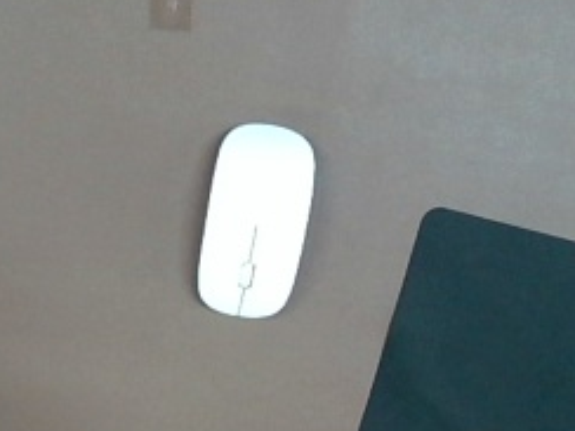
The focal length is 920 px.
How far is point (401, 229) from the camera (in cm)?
54.6
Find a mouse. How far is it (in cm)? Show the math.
Pixel: (265, 166)
Opposite edges: (240, 317), (272, 126)
Size in the image = sqrt((272 - 240)^2 + (317 - 126)^2) = 194 px
Real size ≈ 11.3 cm
Depth = focal length * real size / size in the image = 920 * 11.3 / 194 = 53.6 cm
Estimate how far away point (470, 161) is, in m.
0.537
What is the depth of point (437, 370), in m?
0.564
